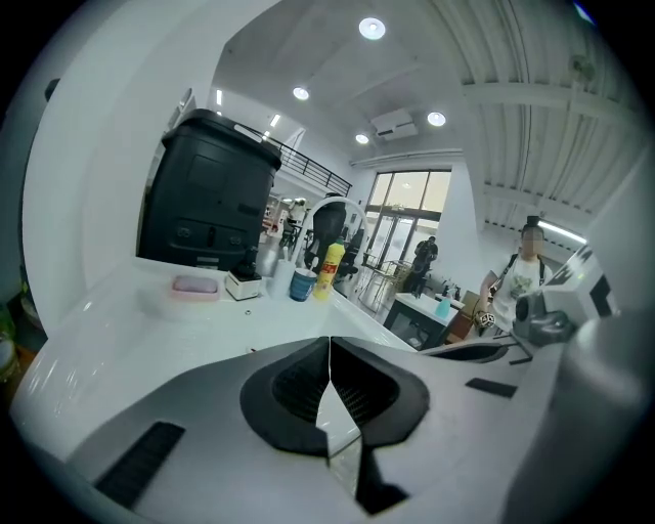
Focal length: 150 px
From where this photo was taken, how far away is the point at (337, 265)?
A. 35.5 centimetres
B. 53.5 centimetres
B. 53.5 centimetres
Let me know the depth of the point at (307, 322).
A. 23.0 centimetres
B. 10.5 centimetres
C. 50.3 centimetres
C. 50.3 centimetres
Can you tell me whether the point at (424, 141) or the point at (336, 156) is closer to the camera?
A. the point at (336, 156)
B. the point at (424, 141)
B. the point at (424, 141)
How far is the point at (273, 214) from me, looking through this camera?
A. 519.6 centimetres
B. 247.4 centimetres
A. 519.6 centimetres
